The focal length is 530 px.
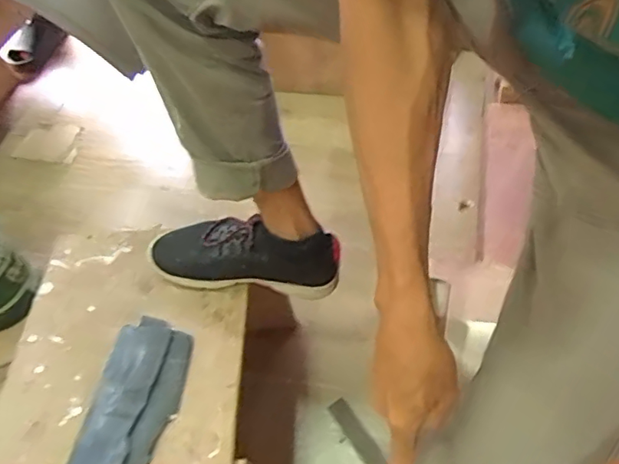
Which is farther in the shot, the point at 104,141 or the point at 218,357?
the point at 104,141

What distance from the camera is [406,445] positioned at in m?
0.445

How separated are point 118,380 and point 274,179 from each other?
0.321m

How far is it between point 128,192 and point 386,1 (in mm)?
1161

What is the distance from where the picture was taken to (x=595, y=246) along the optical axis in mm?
378

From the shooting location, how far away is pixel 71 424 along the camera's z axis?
0.669m

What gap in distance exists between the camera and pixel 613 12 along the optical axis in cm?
26.5

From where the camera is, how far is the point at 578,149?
39.1cm

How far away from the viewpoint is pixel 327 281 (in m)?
0.746

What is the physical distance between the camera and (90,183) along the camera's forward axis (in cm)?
140.3

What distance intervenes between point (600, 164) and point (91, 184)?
128.0cm

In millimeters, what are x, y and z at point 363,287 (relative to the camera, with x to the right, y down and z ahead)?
(111, 113, 1069)

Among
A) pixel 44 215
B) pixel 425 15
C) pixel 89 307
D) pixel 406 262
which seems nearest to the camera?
pixel 425 15

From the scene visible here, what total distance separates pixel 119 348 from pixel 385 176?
49.7cm

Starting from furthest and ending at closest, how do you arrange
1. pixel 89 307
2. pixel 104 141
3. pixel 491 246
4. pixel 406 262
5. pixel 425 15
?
pixel 104 141, pixel 89 307, pixel 491 246, pixel 406 262, pixel 425 15

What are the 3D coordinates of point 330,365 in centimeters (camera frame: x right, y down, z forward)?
(4.2, 25.3, 100.8)

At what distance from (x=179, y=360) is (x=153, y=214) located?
730 millimetres

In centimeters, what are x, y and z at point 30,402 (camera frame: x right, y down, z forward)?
(-34.3, 21.1, 69.2)

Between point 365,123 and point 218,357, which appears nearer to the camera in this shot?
point 365,123

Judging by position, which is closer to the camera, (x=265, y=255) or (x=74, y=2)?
(x=265, y=255)

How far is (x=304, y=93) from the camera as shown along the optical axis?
56.09 inches

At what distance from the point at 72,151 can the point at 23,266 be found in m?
0.460

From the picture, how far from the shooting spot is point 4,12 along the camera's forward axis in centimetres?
143.1
